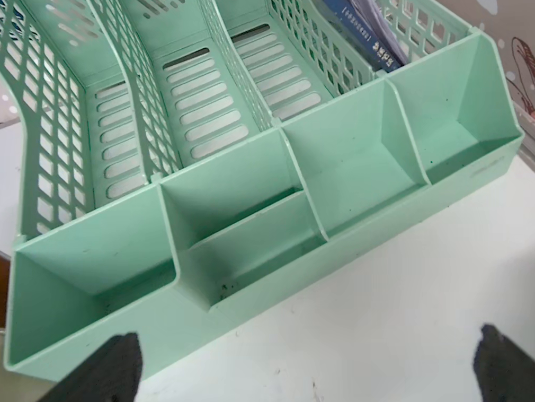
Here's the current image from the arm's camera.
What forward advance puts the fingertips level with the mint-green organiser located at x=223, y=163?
About 14.0 centimeters.

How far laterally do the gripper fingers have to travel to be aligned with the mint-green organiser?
Left 5.3 centimeters.

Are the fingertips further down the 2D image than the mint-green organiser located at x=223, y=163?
Yes.

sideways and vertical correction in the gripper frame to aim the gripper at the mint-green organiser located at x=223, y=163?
Left 5.3 centimeters, then down 2.4 centimeters.

